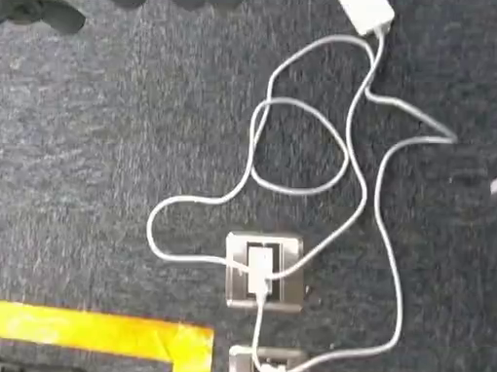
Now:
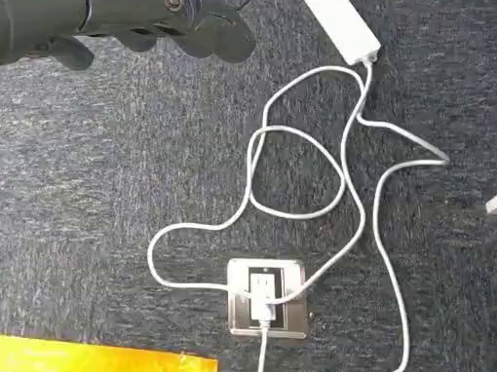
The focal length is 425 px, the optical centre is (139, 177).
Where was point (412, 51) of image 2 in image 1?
[428, 21]
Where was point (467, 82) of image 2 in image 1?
[483, 55]
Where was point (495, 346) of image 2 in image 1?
[486, 323]
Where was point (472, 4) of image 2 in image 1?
out of view
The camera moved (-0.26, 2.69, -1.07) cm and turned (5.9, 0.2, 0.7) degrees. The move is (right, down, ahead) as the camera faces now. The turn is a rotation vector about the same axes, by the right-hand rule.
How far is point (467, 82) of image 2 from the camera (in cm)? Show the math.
Match in image 1: (483, 55)
Lens distortion: too large to triangulate
Depth by eye ~ 70.6 cm
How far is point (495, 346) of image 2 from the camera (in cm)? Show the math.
Match in image 1: (486, 323)
Lens distortion: too large to triangulate
Depth by eye ~ 61.1 cm
